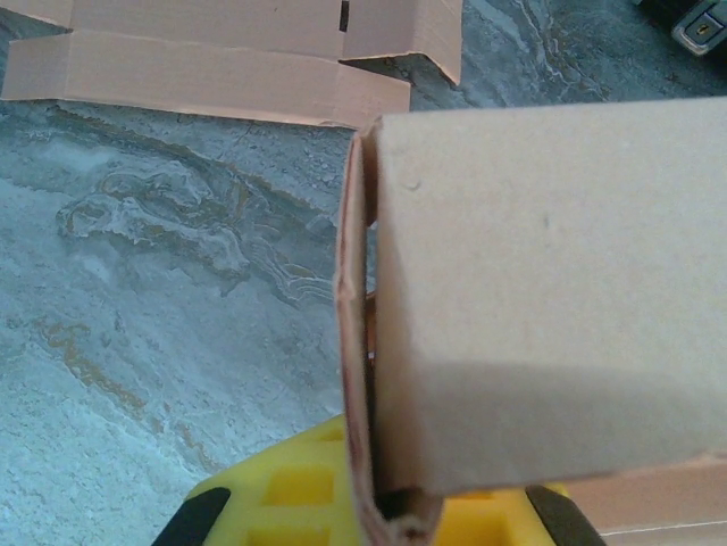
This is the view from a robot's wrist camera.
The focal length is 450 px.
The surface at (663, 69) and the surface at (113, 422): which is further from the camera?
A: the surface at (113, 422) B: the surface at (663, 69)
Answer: B
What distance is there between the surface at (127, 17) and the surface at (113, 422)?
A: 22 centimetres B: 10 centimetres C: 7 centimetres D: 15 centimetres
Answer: A
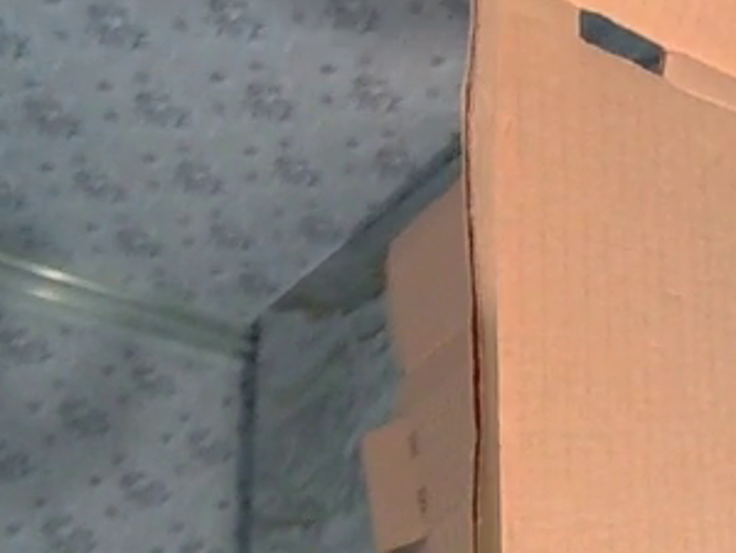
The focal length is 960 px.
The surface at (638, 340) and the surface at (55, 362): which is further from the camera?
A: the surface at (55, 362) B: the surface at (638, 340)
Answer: A
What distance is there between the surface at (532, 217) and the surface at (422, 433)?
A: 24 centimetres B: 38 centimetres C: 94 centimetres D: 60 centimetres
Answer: D
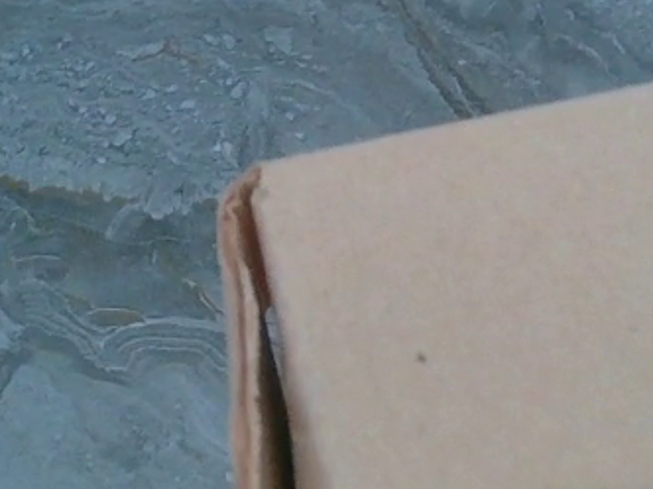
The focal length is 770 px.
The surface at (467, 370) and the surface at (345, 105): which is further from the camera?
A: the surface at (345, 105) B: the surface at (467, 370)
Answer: A
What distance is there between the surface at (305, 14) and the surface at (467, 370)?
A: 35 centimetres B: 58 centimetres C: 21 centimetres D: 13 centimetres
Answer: C
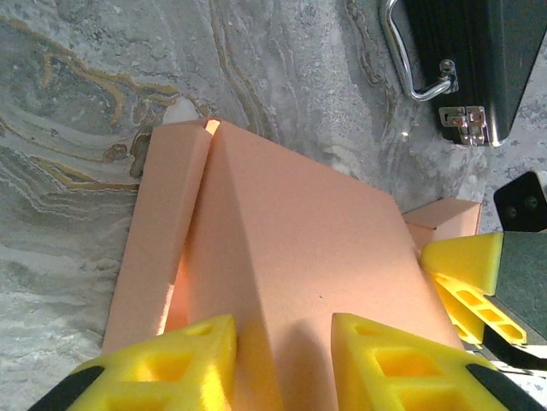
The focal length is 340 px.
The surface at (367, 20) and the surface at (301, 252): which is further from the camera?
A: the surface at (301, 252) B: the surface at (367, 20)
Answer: B
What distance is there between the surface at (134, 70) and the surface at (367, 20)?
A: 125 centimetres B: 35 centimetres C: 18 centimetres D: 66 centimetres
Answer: C
